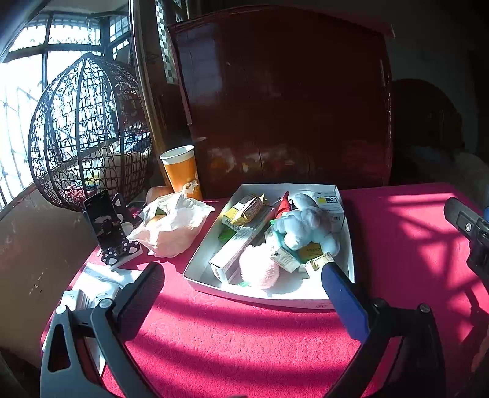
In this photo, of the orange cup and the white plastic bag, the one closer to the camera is the white plastic bag.
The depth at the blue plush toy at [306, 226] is 25.9 cm.
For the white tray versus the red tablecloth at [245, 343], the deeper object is the white tray.
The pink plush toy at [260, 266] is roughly 5.5 cm across.
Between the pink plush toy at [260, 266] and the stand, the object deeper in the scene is the stand.
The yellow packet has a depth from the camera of 33.6 cm.
